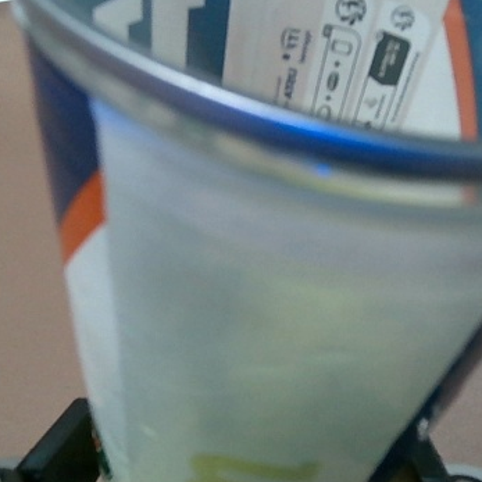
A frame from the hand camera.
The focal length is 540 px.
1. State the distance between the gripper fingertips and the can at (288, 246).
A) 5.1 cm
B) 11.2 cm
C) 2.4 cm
B
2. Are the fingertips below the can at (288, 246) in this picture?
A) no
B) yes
B
